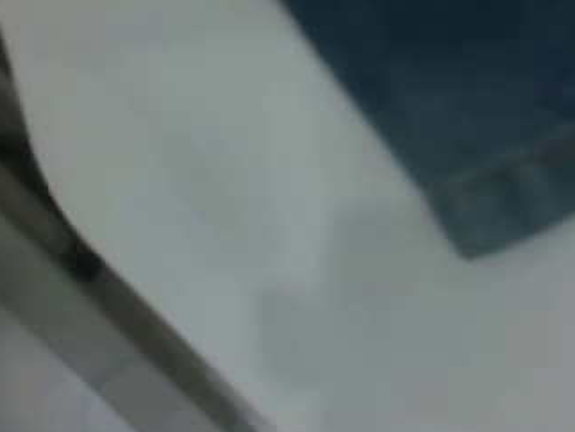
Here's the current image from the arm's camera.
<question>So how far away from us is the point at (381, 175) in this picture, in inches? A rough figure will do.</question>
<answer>The point at (381, 175) appears at a camera distance of 10 in.</answer>
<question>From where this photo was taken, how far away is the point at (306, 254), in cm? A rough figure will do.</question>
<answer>The distance from the camera to the point at (306, 254) is 27 cm.</answer>
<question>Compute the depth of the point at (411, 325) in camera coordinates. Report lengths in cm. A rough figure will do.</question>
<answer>The camera sees the point at (411, 325) at a depth of 27 cm.</answer>
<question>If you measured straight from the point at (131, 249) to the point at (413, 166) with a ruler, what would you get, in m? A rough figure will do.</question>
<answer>The distance from the point at (131, 249) to the point at (413, 166) is 0.07 m.</answer>
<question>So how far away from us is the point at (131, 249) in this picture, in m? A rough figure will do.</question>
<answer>The point at (131, 249) sits 0.28 m from the camera.</answer>
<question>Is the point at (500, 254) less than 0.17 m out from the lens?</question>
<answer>No.</answer>
